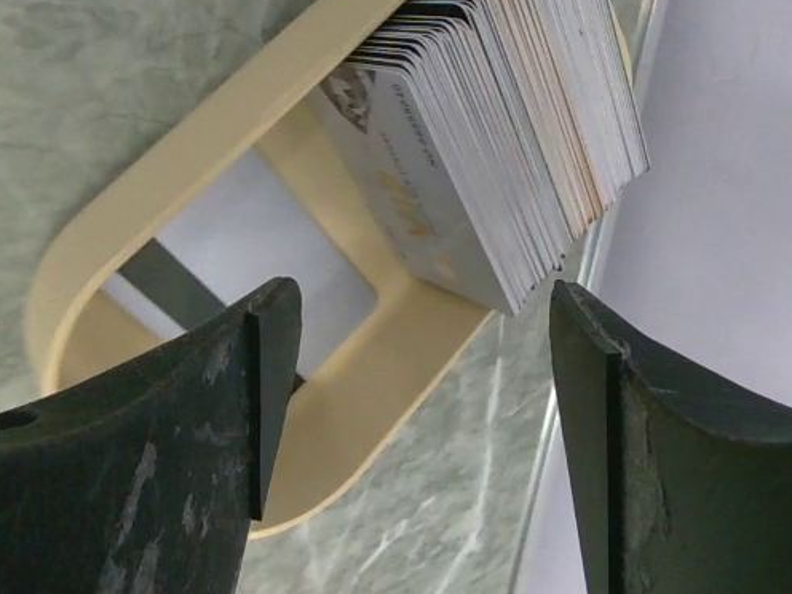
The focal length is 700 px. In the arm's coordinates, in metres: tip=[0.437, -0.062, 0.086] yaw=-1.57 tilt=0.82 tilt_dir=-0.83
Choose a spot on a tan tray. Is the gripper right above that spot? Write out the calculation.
Tan tray: at (374, 379)
Where the gripper would land: (277, 204)
Error right in the picture ≈ 0.018 m
Error up in the picture ≈ -0.058 m
Picture right, in the arm's axes = (cos(yaw), sin(yaw)) = (cos(-1.57), sin(-1.57)) = (0.001, -1.000)
Picture up, in the arm's axes = (-sin(yaw), cos(yaw)) = (1.000, 0.001)
Move = error right × picture right + error up × picture up = 0.018 × (0.001, -1.000) + (-0.058) × (1.000, 0.001) = (-0.058, -0.018) m
Goal = tip + move = (0.437, -0.062) + (-0.058, -0.018) = (0.379, -0.080) m
Length of the move = √((-0.058)² + (-0.018)²) = 0.061 m
Lined up (within 0.02 m)? 0.061 ≥ 0.02, so no
